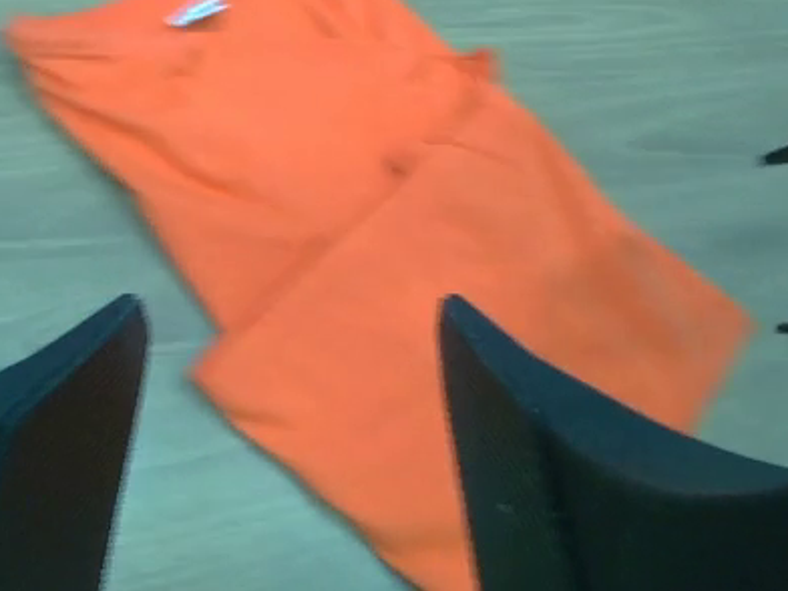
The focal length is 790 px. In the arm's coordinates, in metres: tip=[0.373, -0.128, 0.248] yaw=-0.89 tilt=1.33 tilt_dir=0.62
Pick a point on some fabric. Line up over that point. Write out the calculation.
Fabric: pixel (336, 173)
Going straight down, the gripper lands at: (187, 466)
Gap right in the image ≈ 0.072 m
Gap up in the image ≈ 0.157 m
Image right, in the arm's axes = (cos(yaw), sin(yaw)) = (cos(-0.89), sin(-0.89)) = (0.629, -0.777)
Image up, in the arm's axes = (-sin(yaw), cos(yaw)) = (0.777, 0.629)
Move = gap right × image right + gap up × image up = 0.072 × (0.629, -0.777) + 0.157 × (0.777, 0.629) = (0.167, 0.043) m
New position = tip + move = (0.373, -0.128) + (0.167, 0.043) = (0.540, -0.085) m
Distance to move = √(0.167² + 0.043²) = 0.172 m
Already lined up (within 0.02 m)? 0.172 ≥ 0.02, so no
